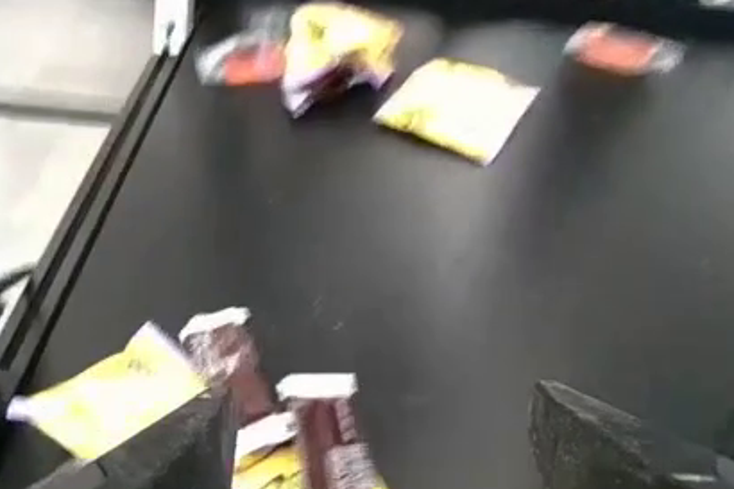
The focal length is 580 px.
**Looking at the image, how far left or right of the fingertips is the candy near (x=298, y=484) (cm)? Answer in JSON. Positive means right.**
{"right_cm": -2.0}

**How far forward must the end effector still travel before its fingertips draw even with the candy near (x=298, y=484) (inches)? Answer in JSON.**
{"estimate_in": 3.3}

